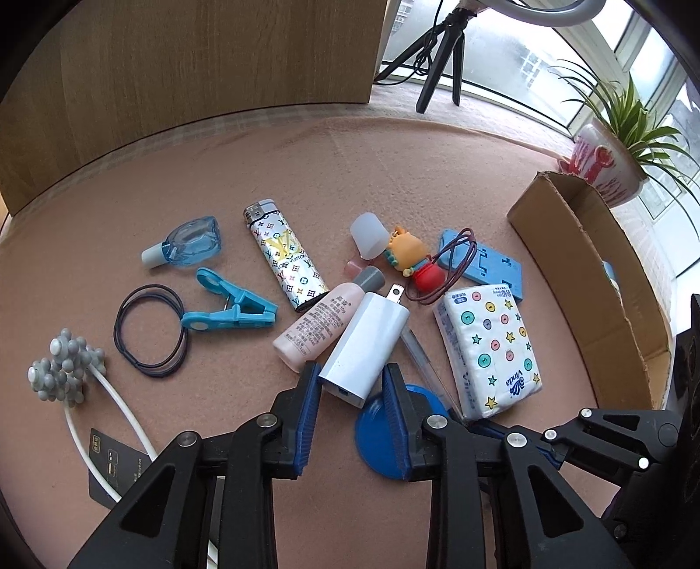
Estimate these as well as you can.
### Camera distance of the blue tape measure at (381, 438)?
110 mm

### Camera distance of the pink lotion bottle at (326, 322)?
125 mm

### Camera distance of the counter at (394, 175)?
211 mm

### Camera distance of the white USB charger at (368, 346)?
108 mm

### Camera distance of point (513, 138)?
337 mm

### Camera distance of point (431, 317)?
158 mm

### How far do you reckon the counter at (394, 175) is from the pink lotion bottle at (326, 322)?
152 mm

